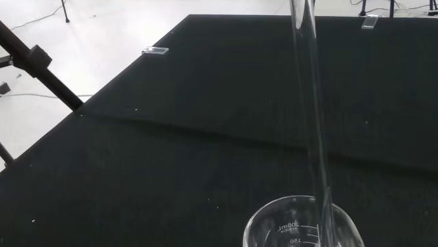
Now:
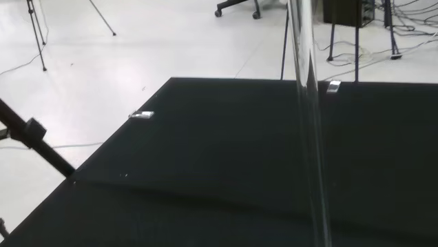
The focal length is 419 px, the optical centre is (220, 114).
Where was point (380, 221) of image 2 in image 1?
[416, 161]
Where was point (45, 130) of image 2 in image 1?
[50, 59]
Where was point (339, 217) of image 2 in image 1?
[368, 156]
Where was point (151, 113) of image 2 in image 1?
[166, 49]
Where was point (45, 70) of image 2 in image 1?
[67, 21]
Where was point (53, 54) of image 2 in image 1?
[76, 5]
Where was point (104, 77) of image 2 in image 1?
[126, 30]
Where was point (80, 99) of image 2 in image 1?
[101, 50]
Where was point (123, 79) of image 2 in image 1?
[145, 32]
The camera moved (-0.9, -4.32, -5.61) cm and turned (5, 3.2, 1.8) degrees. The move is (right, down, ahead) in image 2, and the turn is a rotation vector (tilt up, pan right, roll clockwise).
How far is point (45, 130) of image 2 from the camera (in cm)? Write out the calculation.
Same point in image 1: (50, 59)
Lens distortion: small
Corrected for the turn = (50, 59) rotated by (-5, -3.2, -1.8) degrees = (22, 101)
Disparity in y = 101 − 130 = -29 px
Pixels from centre = 101 − 114 = -13 px
Depth = (focal length × move down − pixels from centre × move ahead) / disparity = (419 × (-4.32) − (-13) × (-5.61)) / (-29) = (-1810.08 − 72.93) / (-29) = -1883.01 / (-29) = 64.9 cm
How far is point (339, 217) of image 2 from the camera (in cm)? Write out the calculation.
Same point in image 1: (368, 156)
Lens distortion: small
Corrected for the turn = (368, 156) rotated by (-5, -3.2, -1.8) degrees = (346, 188)
Disparity in y = 188 − 217 = -29 px
Pixels from centre = 188 − 114 = 74 px
Depth = (focal length × move down − pixels from centre × move ahead) / disparity = (419 × (-4.32) − 74 × (-5.61)) / (-29) = (-1810.08 − (-415.14)) / (-29) = -1394.94 / (-29) = 48.1 cm
